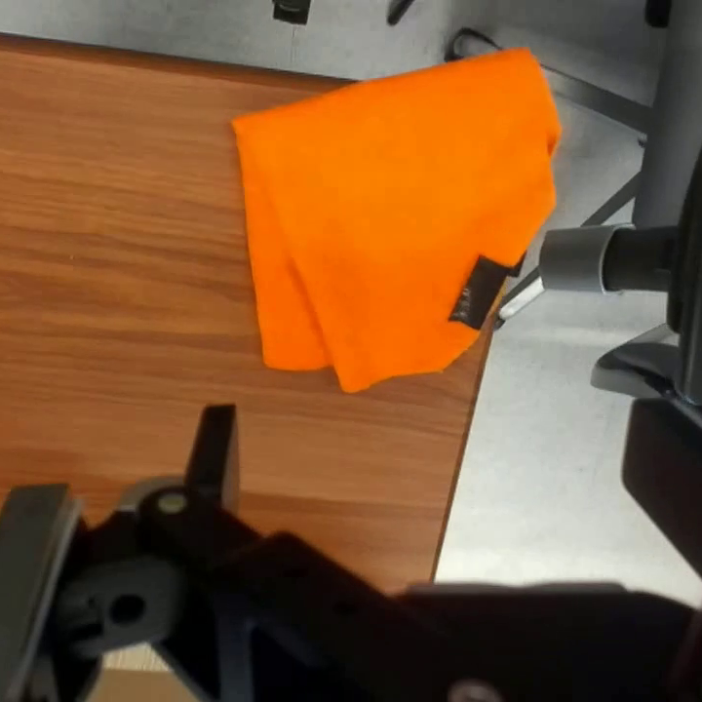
The orange cloth — how wide is it in reality (mm)? Tell me briefly. Width-wise, the orange cloth comes in at 166 mm.
